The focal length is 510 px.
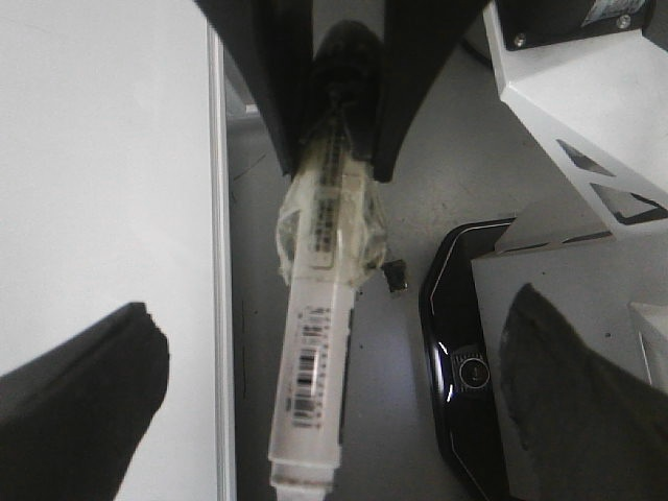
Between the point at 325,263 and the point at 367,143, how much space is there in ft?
0.112

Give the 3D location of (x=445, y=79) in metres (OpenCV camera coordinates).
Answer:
(0.263, -0.352, 1.226)

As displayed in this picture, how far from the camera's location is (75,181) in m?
0.352

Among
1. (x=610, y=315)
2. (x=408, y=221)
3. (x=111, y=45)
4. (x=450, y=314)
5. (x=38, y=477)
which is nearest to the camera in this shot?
(x=38, y=477)

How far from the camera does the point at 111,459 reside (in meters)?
0.087

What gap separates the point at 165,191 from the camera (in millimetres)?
408

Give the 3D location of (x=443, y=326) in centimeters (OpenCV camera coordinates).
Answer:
(20.5, 18.8, 97.2)

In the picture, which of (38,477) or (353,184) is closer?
(38,477)

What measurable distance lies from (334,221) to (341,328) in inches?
0.99

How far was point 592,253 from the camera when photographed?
1.889 ft

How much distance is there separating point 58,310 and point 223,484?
0.612 feet

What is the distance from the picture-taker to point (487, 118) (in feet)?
3.918

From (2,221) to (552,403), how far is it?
328 millimetres

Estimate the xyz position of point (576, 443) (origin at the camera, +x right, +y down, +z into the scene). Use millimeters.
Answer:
(37, 33, 79)

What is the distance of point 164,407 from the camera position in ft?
1.228

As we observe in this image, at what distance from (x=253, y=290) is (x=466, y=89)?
68.5 centimetres

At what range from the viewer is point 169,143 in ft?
1.374

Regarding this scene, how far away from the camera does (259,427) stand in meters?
1.088

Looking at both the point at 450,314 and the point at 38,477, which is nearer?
the point at 38,477

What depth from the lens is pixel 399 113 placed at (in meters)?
0.119

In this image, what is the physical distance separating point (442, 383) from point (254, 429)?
413mm

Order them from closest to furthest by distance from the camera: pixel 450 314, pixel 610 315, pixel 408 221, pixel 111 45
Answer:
pixel 111 45
pixel 610 315
pixel 450 314
pixel 408 221

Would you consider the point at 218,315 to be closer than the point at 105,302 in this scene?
No
